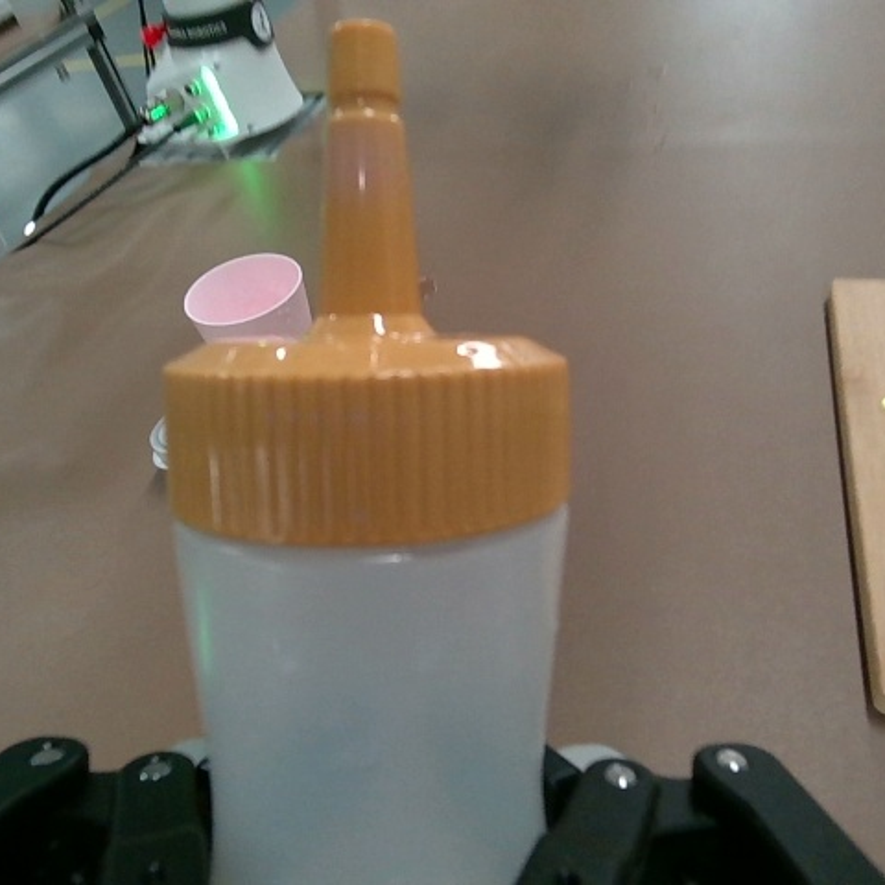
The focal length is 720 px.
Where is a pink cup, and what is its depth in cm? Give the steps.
Pixel: (247, 297)
Endpoints: (184, 300), (304, 294)
Span in pixels = sqrt((304 - 184)^2 + (300 - 294)^2) = 120 px
Actual span ≈ 8.0 cm
Distance = focal length * actual span / span in pixels = 720 * 8.0 / 120 = 48.0 cm
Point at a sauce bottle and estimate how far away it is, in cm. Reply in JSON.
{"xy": [367, 701], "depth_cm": 8.0}
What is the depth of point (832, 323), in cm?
50.5
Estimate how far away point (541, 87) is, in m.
0.89
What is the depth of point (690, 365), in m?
0.51
